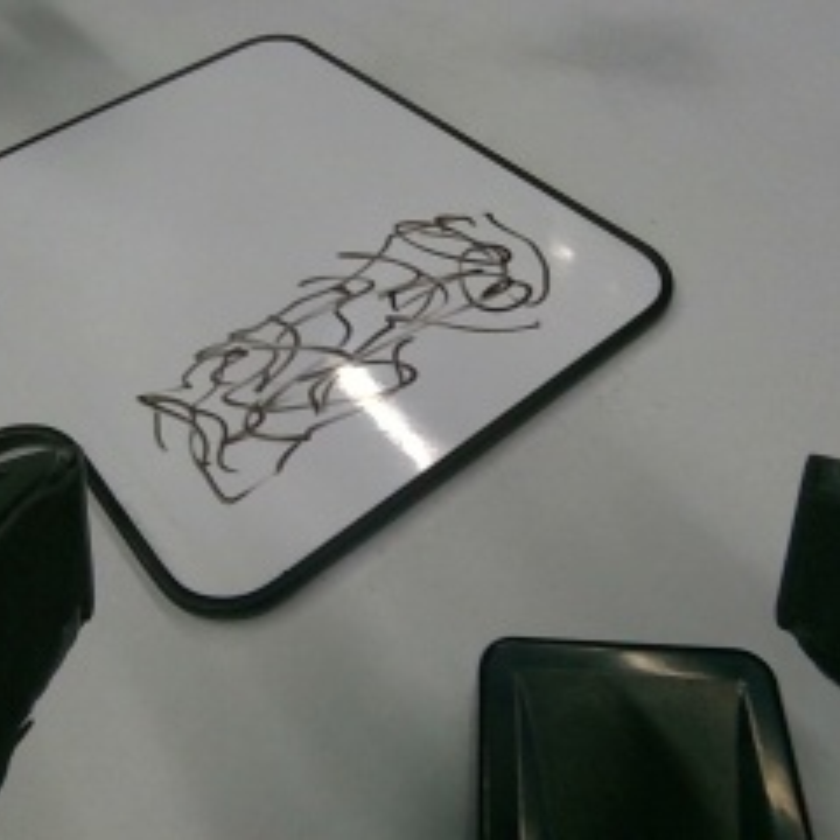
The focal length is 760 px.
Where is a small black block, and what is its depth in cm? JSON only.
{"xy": [638, 736], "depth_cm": 12.0}
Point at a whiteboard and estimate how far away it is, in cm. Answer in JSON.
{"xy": [281, 264], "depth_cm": 22.7}
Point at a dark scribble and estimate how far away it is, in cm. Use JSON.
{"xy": [344, 344], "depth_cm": 20.5}
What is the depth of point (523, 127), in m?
0.263
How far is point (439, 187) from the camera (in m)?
0.242
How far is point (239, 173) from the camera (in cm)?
25.5
